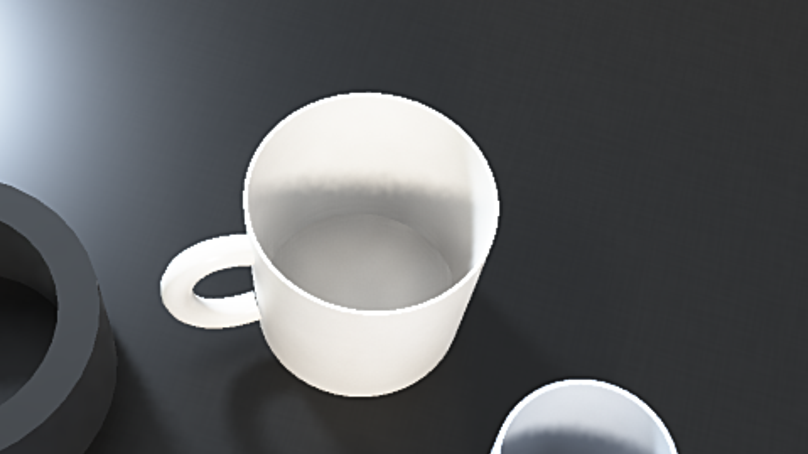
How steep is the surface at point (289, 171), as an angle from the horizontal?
About 88°
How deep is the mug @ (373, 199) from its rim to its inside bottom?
About 2.9 in
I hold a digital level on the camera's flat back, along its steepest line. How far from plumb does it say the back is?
About 61°
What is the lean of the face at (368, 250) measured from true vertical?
About 90°
